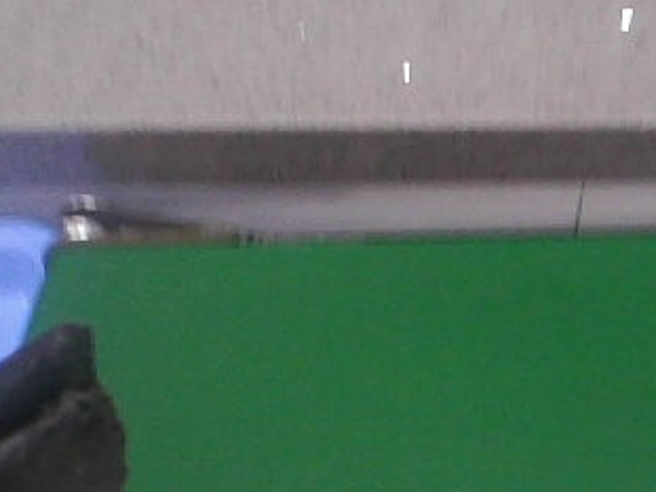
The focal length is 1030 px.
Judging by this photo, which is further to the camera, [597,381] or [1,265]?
[1,265]

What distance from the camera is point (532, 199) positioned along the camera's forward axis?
48.5 cm

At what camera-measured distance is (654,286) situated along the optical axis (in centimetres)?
41.5

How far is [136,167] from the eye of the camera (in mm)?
490

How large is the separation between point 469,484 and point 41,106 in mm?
258

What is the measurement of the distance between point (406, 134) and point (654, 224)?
0.131 metres

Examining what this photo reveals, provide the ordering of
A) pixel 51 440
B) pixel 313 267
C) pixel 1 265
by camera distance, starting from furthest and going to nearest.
pixel 1 265
pixel 313 267
pixel 51 440

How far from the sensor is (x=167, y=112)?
480mm

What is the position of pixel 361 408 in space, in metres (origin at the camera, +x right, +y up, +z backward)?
(0.013, -0.059, -0.387)

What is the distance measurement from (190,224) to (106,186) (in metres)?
0.050

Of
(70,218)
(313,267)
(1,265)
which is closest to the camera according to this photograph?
(313,267)

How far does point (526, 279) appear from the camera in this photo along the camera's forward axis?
42.3 centimetres

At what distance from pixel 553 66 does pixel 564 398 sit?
0.507ft

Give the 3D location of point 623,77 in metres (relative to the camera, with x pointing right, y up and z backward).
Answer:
(0.133, 0.076, -0.452)

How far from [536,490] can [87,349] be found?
11.10 inches

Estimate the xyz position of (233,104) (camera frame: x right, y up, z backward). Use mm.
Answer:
(-43, 64, -475)

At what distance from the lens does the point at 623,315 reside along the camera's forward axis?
40.7 centimetres

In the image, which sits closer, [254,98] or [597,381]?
[597,381]

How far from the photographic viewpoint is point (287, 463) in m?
0.375

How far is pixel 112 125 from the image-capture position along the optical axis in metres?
0.483

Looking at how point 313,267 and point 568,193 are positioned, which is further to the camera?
point 568,193

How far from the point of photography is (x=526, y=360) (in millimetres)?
396

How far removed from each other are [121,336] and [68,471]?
328 mm
